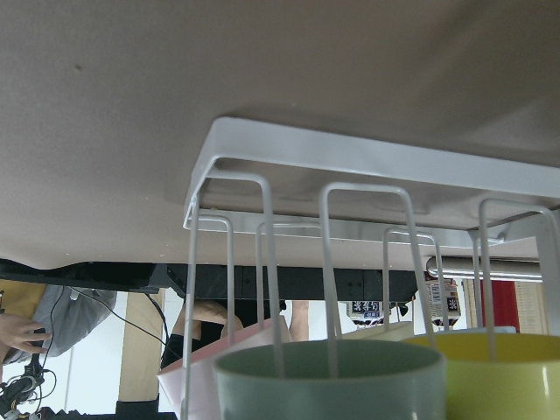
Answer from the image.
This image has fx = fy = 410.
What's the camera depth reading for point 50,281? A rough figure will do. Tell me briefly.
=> Depth: 56 centimeters.
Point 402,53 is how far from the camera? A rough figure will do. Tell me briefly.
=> Somewhere near 10 centimeters.
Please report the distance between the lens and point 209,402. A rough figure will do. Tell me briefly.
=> Point 209,402 sits about 19 centimeters away.
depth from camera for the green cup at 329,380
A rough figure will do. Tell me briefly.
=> 10 centimeters or so.
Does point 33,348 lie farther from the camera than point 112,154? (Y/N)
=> Y
